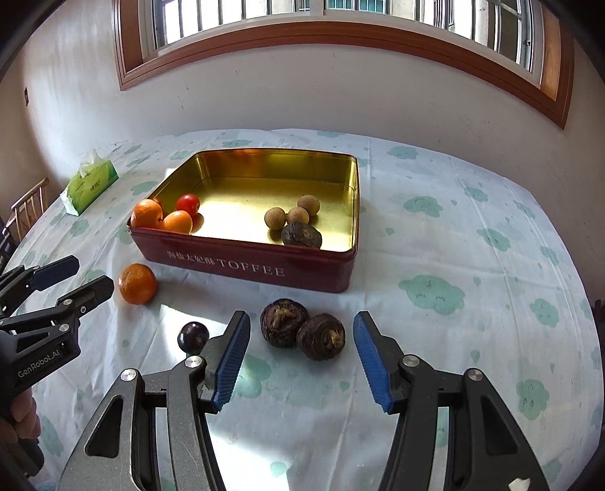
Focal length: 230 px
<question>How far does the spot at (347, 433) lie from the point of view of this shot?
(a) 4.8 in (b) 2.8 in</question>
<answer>a</answer>
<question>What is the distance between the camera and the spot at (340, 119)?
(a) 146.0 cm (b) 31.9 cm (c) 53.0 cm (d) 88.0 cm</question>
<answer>c</answer>
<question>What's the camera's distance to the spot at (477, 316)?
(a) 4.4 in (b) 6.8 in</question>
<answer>b</answer>
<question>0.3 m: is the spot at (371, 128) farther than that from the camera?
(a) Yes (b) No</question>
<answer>a</answer>
